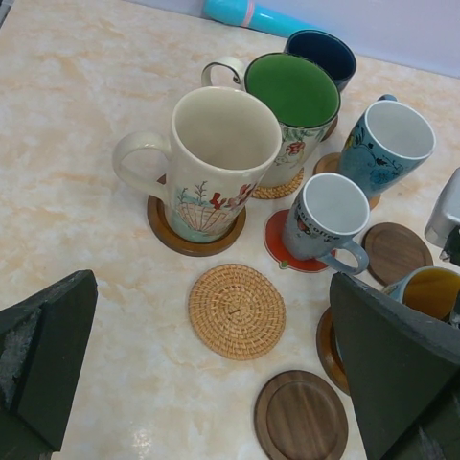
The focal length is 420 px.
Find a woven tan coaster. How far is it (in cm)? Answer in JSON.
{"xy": [278, 190], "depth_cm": 49.6}
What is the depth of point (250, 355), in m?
0.399
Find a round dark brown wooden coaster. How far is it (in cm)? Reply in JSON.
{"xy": [161, 225], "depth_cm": 43.9}
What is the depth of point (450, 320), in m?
0.229
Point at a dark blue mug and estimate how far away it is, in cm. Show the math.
Location: (322, 52)
Opposite edges: (295, 33), (353, 76)
Size in the image = sqrt((353 - 295)^2 + (76 - 33)^2) = 72 px
Physical size: about 8.8 cm
Distance from the camera = focal length * physical size / size in the image = 420 * 8.8 / 72 = 51.3 cm
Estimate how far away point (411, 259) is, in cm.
48.6
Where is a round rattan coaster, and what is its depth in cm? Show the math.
Location: (236, 310)
Opposite edges: (200, 276), (272, 348)
Size in the image = sqrt((272 - 200)^2 + (348 - 276)^2) = 102 px
Physical size: about 10.1 cm
Distance from the camera = focal length * physical size / size in the image = 420 * 10.1 / 102 = 41.6 cm
